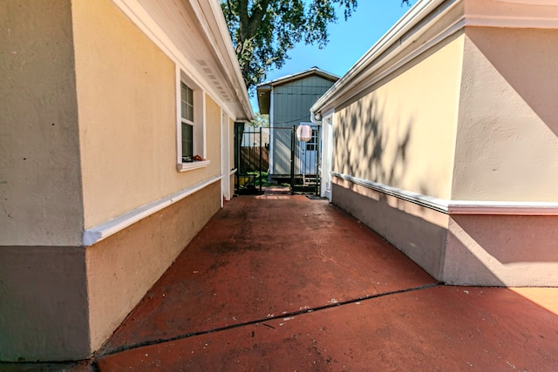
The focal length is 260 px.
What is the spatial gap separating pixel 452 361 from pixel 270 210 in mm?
4984

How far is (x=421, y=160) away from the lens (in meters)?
3.16

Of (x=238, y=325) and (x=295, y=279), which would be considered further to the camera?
(x=295, y=279)

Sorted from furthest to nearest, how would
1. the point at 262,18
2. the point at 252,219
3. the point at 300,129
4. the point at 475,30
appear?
the point at 262,18, the point at 300,129, the point at 252,219, the point at 475,30

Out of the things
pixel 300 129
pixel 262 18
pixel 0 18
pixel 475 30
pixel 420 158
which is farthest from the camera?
pixel 262 18

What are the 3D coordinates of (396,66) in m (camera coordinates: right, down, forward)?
(1.69, -1.72, 3.70)

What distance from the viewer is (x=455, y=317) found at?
2.21 meters

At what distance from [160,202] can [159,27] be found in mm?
1847

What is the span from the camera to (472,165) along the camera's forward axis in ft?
8.68

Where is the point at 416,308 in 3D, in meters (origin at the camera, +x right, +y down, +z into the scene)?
(1.25, 1.12, 2.34)

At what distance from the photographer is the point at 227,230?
472cm

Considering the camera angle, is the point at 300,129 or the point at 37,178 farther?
the point at 300,129

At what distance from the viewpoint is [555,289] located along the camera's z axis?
2662 mm

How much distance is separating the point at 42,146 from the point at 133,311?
1.51m

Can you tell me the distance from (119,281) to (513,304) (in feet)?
11.5

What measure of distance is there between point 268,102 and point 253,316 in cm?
1322

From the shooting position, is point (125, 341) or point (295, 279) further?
point (295, 279)

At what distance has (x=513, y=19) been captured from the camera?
2.49 meters

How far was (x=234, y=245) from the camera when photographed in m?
3.94

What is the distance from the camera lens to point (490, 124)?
8.57ft

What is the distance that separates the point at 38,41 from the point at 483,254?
411 cm

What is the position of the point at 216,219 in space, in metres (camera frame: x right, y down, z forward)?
(-1.34, 0.73, 5.49)

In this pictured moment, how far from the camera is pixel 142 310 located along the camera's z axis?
227 cm
